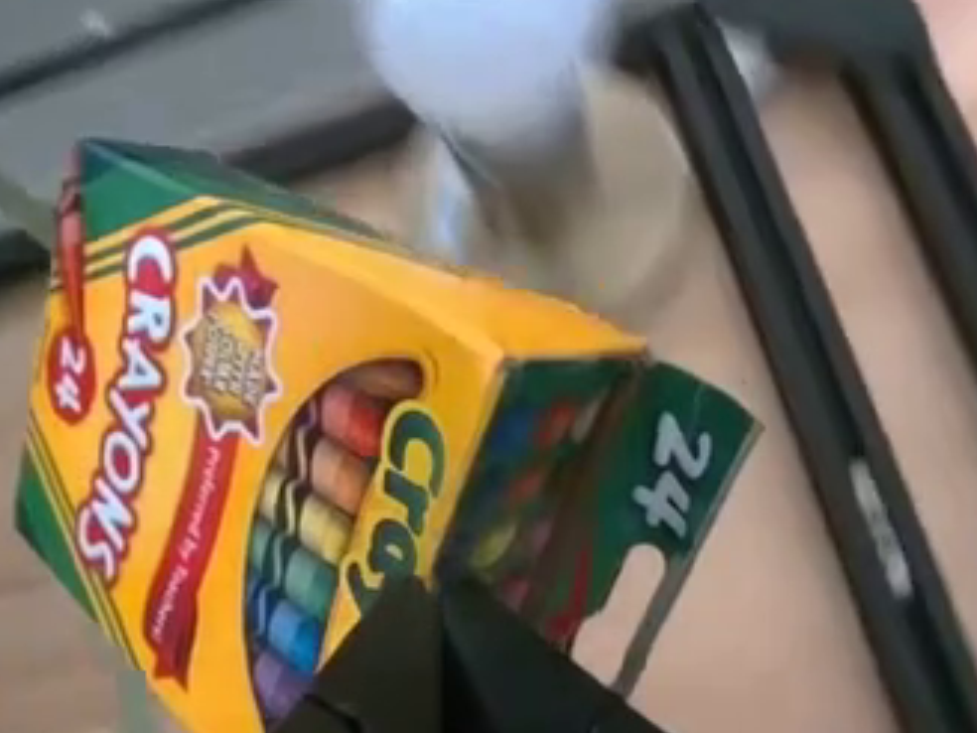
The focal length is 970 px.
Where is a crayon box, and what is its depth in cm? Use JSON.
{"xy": [338, 418], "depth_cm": 11.6}
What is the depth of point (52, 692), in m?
0.34
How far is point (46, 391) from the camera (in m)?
0.15
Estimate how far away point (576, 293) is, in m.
0.31
